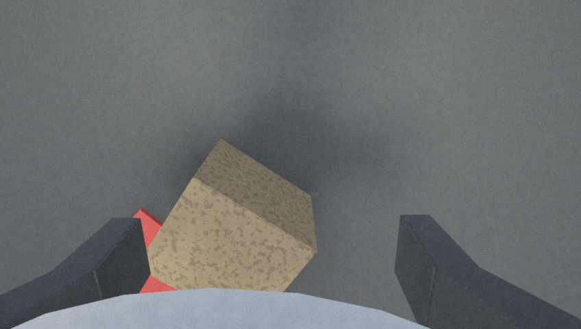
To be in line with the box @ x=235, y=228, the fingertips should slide 0.7 inches left.
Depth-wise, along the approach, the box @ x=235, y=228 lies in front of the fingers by 1.3 inches.
